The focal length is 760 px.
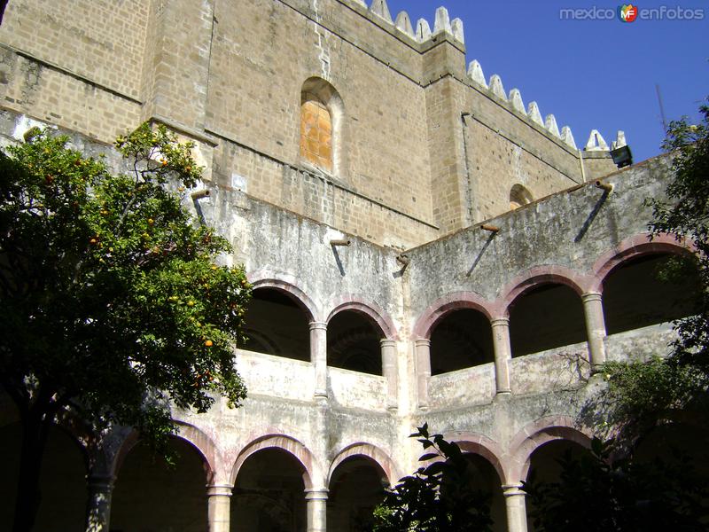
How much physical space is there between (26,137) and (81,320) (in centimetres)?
425

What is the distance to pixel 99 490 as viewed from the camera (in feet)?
30.7

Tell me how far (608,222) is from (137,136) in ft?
23.8

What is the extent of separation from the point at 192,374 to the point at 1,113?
4902 millimetres

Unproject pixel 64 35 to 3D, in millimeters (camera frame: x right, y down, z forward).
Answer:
(-5220, -4136, 13672)

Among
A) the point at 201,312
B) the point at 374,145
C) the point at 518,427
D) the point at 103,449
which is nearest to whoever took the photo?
the point at 201,312

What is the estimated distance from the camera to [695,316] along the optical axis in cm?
867

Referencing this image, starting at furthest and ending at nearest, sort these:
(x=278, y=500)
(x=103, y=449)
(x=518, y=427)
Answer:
(x=278, y=500) → (x=518, y=427) → (x=103, y=449)

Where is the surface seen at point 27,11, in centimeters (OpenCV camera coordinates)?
(-569, -444, 1323)

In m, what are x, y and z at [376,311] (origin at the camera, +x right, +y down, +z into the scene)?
(0.39, 0.82, 13.59)

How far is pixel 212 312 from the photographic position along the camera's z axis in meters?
7.72

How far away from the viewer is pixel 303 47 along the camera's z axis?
17.5m

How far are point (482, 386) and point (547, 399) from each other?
4.54ft

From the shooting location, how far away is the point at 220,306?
784 centimetres

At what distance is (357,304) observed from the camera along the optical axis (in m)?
13.4

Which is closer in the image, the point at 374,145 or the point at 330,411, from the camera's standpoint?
the point at 330,411

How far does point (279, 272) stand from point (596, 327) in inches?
196

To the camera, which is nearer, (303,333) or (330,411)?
(330,411)

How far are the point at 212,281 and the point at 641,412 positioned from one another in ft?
20.2

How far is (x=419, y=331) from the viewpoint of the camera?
13.8m

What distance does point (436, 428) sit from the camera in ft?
42.5

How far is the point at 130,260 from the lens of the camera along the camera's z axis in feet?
24.2

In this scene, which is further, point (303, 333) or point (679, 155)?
point (303, 333)
